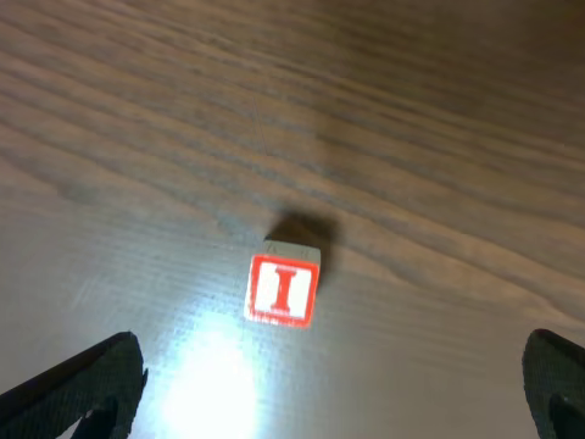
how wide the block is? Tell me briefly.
I'd say 3.0 centimeters.
